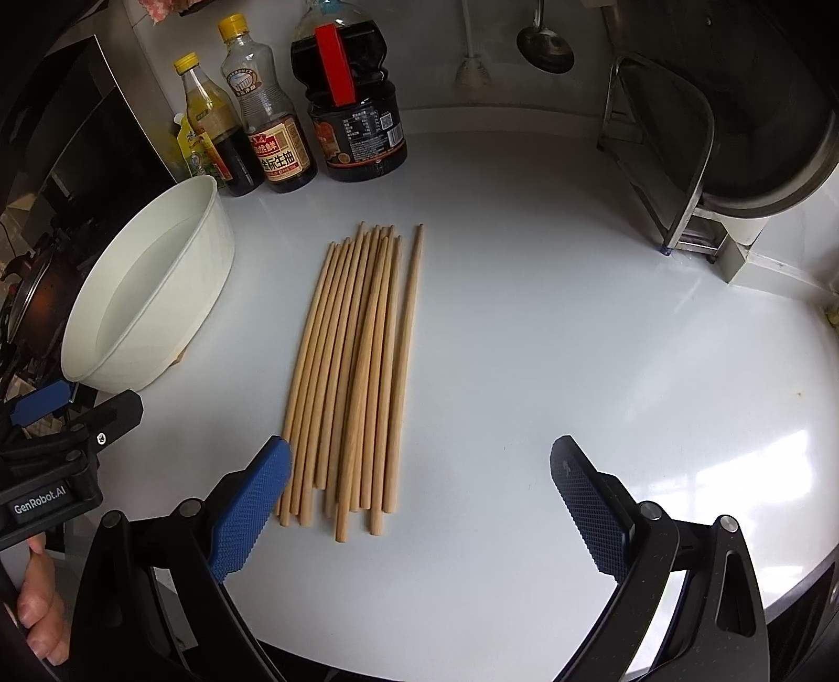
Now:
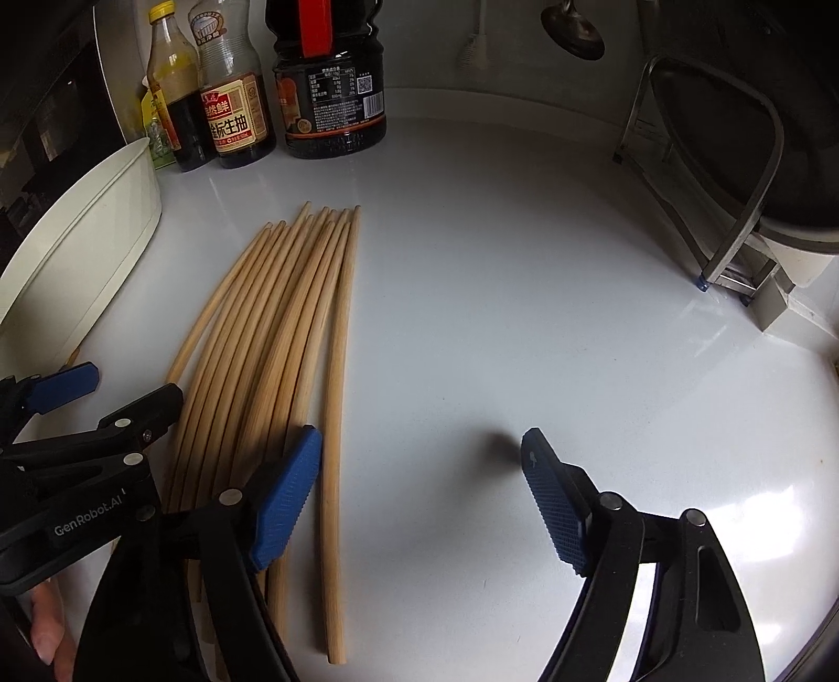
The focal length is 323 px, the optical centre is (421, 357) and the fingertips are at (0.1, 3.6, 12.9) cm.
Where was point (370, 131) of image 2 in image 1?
[395, 156]
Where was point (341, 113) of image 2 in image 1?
[372, 146]
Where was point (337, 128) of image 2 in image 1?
[371, 158]
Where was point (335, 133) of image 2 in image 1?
[369, 162]
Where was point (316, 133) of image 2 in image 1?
[355, 163]
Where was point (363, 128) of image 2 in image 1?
[390, 155]
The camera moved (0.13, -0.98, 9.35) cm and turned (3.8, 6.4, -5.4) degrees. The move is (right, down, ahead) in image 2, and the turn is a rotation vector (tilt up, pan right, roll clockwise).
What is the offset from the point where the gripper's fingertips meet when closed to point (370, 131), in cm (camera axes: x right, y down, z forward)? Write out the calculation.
Same point in image 1: (395, 156)
Lens distortion: too large to triangulate
Depth ≈ 23.9 cm
Right of the camera ≈ -4.6 cm
Down from the camera ≈ -20.6 cm
From the fingertips = (right, down, depth) - fingertips = (-4.6, -20.6, 23.9) - (0.1, 3.6, 12.9) = (-4.7, -24.2, 11.0) cm
Would the fingertips close on that exact spot? no
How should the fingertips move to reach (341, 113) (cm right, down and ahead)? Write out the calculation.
Same point in image 1: (372, 146)
Lens distortion: too large to triangulate
Depth ≈ 20.9 cm
Right of the camera ≈ -6.7 cm
Down from the camera ≈ -20.6 cm
From the fingertips = (right, down, depth) - fingertips = (-6.7, -20.6, 20.9) - (0.1, 3.6, 12.9) = (-6.8, -24.2, 8.0) cm
Would the fingertips close on that exact spot? no
